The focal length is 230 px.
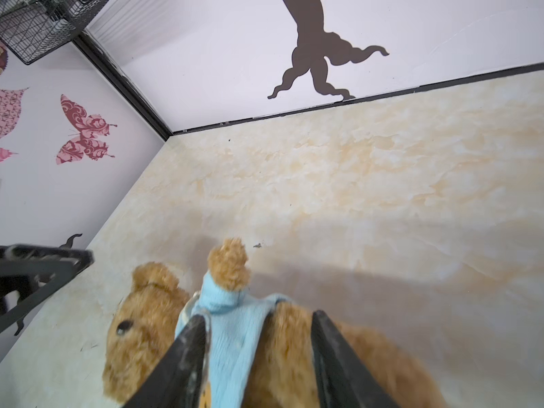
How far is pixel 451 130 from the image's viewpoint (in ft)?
1.020

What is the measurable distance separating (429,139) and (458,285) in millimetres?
182

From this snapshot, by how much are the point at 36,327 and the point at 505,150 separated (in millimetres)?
873

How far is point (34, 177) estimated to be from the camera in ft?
1.785

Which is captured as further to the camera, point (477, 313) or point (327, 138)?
point (327, 138)

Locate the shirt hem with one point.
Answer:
(254, 350)

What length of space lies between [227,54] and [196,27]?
0.271 feet

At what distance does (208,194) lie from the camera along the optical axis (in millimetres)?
475

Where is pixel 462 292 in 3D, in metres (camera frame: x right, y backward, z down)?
(0.170, -0.220, 0.074)

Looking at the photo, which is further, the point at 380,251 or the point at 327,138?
the point at 327,138

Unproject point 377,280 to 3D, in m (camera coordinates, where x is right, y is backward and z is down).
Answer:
(0.110, -0.254, 0.075)

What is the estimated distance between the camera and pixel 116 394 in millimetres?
209

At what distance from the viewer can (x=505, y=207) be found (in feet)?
0.793

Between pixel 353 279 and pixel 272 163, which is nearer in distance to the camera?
pixel 353 279

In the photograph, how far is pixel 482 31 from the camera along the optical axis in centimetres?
33.0

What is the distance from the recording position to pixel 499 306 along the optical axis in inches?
8.13

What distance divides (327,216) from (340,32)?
30.5 cm

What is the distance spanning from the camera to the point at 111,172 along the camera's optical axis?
683 mm
